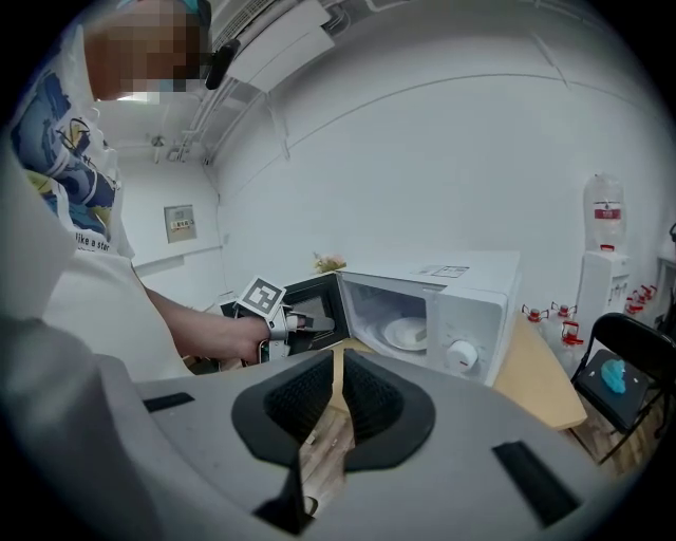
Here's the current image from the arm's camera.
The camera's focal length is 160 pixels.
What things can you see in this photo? There is a white microwave with a plate inside, a person, a water dispenser, some large water bottles, a black chair and a small bunch of flowers.
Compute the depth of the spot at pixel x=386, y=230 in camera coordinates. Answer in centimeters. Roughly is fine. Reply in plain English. Roughly 105 centimeters from the viewpoint.
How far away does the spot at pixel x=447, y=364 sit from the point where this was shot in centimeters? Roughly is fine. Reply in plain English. 18 centimeters, roughly.
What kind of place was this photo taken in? It was taken indoors, in a room with plain white walls and pipes or ducts along the ceiling.
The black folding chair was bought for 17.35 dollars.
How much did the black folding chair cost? 17.35 dollars
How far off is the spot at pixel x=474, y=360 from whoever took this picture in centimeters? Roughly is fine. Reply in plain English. Looks like 15 centimeters.
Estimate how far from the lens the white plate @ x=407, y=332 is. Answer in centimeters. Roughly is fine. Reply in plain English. It's 39 centimeters away.
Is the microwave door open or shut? It's open.
